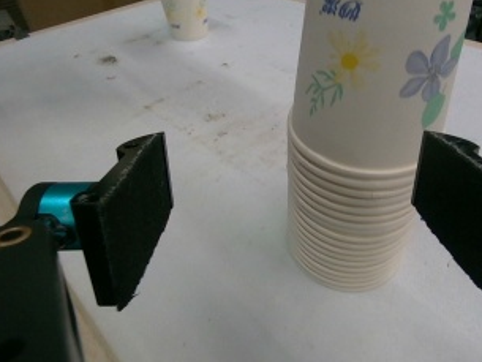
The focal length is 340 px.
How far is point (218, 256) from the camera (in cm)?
22.0
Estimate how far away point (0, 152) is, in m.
0.308
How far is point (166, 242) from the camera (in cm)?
22.9
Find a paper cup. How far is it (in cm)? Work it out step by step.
Pixel: (180, 8)
Edges: (164, 12), (205, 10)
Apparent size = √((205 − 164)² + (12 − 10)²) = 41 px
True size ≈ 5.5 cm
Distance from the camera = focal length × true size / apparent size = 340 × 5.5 / 41 = 45.6 cm
